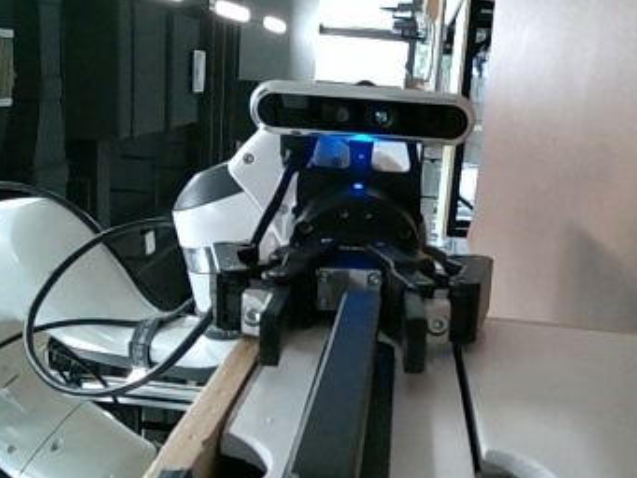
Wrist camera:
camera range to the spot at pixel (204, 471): 21.1 cm
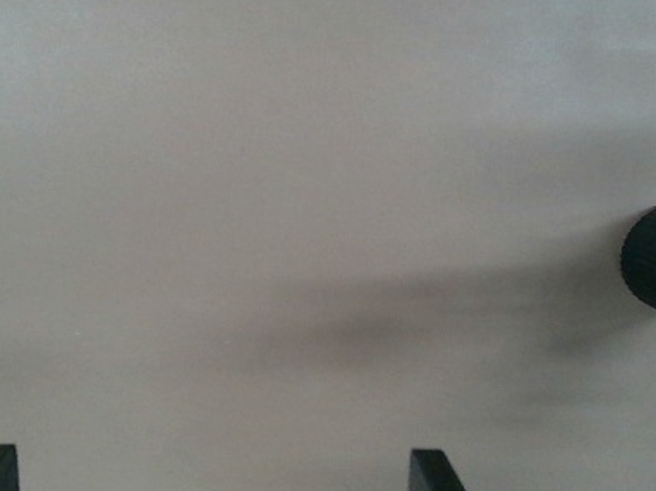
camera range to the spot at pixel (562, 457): 64.2 cm
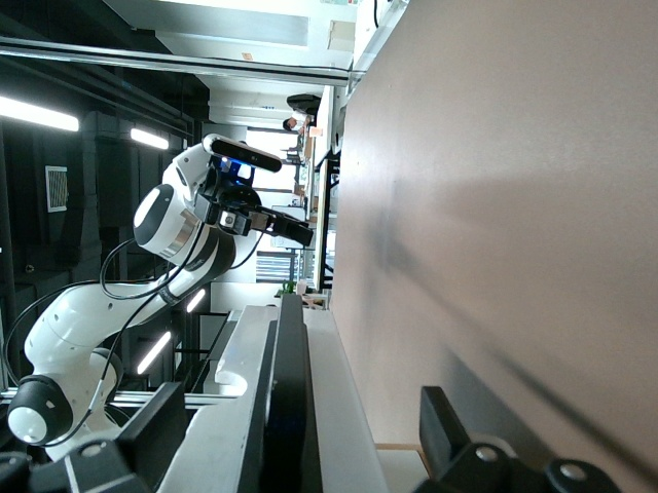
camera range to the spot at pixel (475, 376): 31.0 cm
